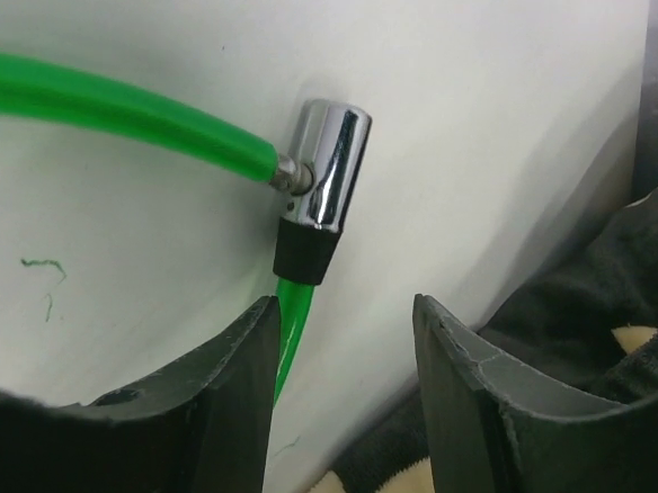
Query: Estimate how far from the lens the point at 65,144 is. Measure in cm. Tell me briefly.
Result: The camera is 11.6 cm from the point at 65,144.
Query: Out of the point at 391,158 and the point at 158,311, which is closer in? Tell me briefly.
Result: The point at 158,311 is nearer the lens.
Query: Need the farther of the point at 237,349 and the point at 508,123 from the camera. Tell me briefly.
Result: I'd go with the point at 508,123.
